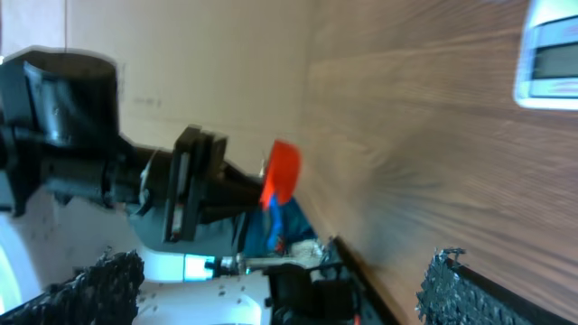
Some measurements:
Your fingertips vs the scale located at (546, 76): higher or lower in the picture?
Lower
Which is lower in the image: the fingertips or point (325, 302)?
Point (325, 302)
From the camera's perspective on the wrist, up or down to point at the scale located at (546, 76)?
Up
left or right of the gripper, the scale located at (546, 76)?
Right
